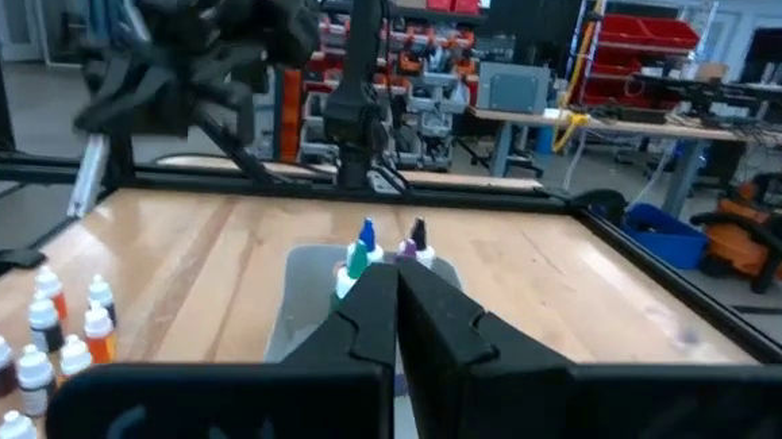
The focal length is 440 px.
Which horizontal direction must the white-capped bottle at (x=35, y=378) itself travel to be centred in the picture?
right
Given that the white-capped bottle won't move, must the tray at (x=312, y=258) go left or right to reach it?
left
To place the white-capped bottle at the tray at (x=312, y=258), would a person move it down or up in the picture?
up
